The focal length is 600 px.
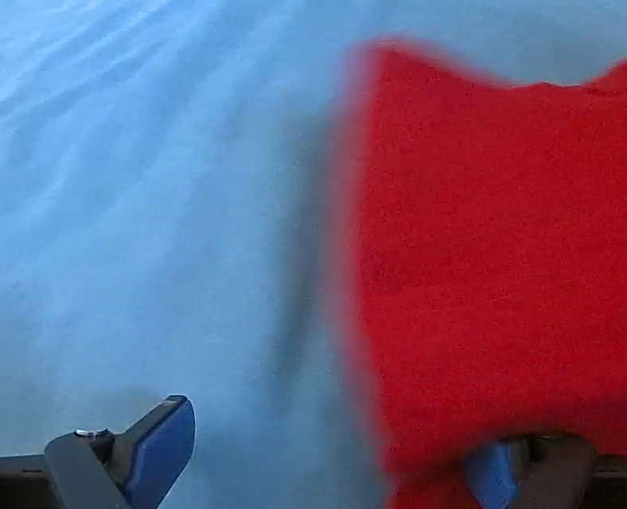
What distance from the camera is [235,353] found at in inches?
6.74

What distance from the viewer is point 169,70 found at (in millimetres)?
298

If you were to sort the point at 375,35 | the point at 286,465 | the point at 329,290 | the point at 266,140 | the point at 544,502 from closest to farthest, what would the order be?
the point at 544,502 < the point at 286,465 < the point at 329,290 < the point at 266,140 < the point at 375,35

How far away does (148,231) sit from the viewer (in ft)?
0.701

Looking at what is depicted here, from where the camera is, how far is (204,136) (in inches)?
9.84

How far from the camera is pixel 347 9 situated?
1.033 feet

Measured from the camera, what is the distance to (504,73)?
24.9 cm

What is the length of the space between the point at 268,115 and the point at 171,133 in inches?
1.76

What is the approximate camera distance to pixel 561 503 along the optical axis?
0.242 feet

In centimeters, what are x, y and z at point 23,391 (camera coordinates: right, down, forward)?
(-9.5, 4.4, 17.3)

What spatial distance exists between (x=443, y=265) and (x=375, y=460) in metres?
0.055

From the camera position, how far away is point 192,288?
0.628ft

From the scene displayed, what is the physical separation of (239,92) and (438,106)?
104mm

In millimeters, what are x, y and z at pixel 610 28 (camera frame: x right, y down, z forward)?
(156, -121, 267)

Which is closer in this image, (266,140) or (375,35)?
(266,140)

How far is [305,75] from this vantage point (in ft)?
0.893

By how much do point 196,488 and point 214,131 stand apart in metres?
0.157

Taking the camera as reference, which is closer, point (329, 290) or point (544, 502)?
point (544, 502)

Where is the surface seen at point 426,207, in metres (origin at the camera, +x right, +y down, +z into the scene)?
(0.034, -0.014, 0.174)

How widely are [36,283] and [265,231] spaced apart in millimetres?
89

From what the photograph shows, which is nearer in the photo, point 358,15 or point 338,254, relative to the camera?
point 338,254

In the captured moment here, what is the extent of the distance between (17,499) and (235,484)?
6.9cm

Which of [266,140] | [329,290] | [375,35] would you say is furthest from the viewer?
[375,35]
